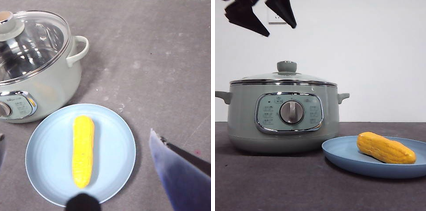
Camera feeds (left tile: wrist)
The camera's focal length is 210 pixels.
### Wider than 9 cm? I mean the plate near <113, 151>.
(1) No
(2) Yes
(2) Yes

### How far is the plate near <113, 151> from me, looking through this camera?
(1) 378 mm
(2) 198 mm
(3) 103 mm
(1) 378 mm

